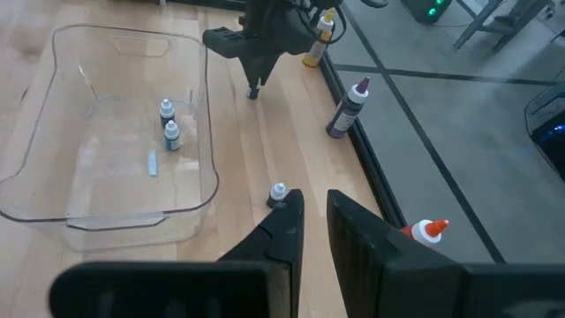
**Question:** the surface at column 263, row 73 further from lens than the surface at column 209, row 180
A: Yes
B: No
**Answer:** A

**Question:** How far apart are the surface at column 207, row 140 and the surface at column 456, row 50 in real space, point to point?
A: 3211 millimetres
B: 8942 millimetres
C: 1924 millimetres
D: 5358 millimetres
**Answer:** A

**Question:** Looking at this photo, what's the depth of the surface at column 207, row 140?
A: 291 millimetres
B: 200 millimetres
C: 422 millimetres
**Answer:** C

**Question:** What's the depth of the surface at column 159, row 64 in this frame?
A: 1542 millimetres
B: 827 millimetres
C: 443 millimetres
D: 238 millimetres
**Answer:** C

**Question:** Of the surface at column 36, row 96 and the surface at column 456, row 50, which is a longer way from the camera?
A: the surface at column 456, row 50
B: the surface at column 36, row 96
**Answer:** A

**Question:** the depth at the surface at column 163, row 75?
A: 464 millimetres
B: 742 millimetres
C: 290 millimetres
D: 1186 millimetres
**Answer:** A

**Question:** How far is the surface at column 36, row 96 from the surface at column 163, row 75?
A: 114 millimetres
B: 171 millimetres
**Answer:** B

**Question:** If I drew a straight line from the surface at column 263, row 73 to the surface at column 159, row 64, how long would it be?
A: 755 millimetres
B: 163 millimetres
C: 351 millimetres
**Answer:** B

